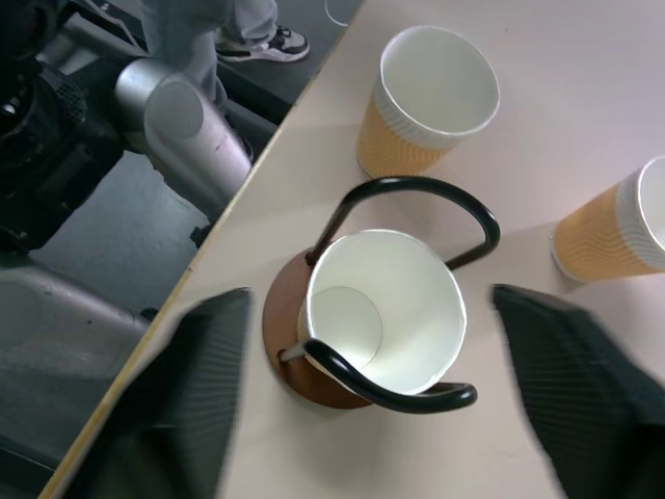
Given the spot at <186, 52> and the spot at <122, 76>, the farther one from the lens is the spot at <186, 52>.
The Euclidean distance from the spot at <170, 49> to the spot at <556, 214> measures 0.787 meters.
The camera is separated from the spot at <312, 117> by 0.305 meters.
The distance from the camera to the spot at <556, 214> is 0.329 meters.
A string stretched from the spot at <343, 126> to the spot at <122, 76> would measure 0.212 meters.
